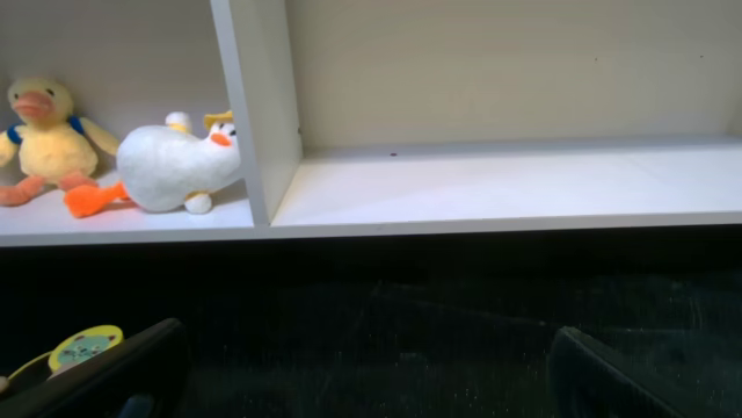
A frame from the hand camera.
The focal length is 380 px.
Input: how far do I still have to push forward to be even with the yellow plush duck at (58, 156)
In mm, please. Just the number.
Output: 285
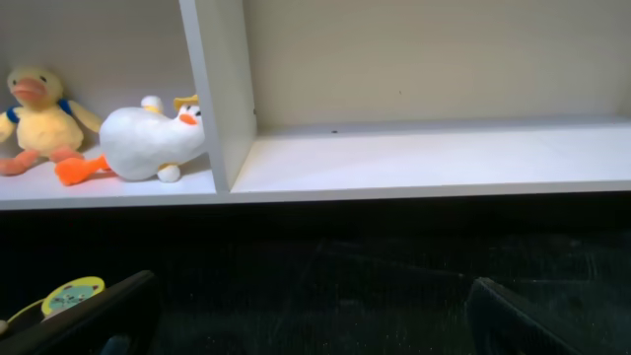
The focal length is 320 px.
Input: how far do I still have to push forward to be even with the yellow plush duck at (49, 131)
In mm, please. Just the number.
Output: 286
